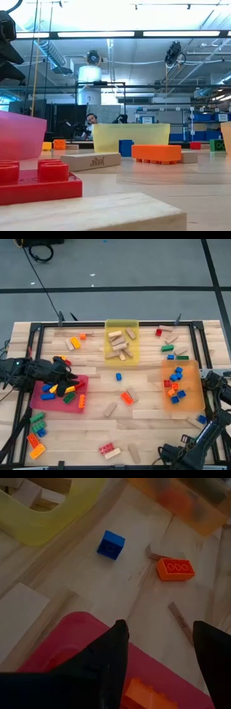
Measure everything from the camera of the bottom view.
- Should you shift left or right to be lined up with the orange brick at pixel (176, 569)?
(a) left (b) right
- (b)
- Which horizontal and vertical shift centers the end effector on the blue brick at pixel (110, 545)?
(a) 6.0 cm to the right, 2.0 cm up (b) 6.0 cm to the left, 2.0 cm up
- (b)
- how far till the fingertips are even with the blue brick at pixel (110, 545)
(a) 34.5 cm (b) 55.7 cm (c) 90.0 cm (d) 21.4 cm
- (d)
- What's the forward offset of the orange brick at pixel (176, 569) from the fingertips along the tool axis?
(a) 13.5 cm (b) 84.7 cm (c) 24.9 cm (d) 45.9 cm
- (c)
